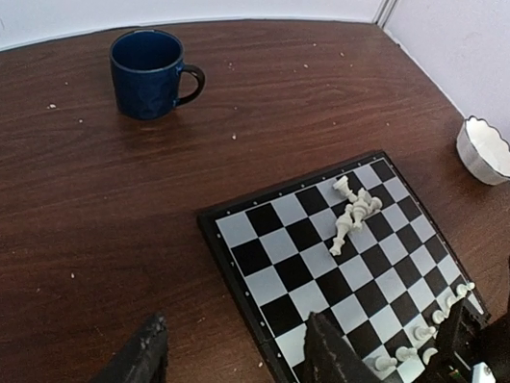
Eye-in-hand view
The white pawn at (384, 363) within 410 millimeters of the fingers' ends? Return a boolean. True
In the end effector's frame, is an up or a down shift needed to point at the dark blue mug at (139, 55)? Up.
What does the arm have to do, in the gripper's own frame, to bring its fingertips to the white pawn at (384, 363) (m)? 0.146 meters right, then 0.198 meters down, then 0.087 meters forward.
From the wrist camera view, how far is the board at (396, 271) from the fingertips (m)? 0.296 meters.
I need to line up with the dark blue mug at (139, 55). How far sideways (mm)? 129 millimeters left.
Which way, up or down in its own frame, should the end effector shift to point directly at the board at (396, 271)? Down.
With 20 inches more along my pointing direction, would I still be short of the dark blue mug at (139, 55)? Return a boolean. False
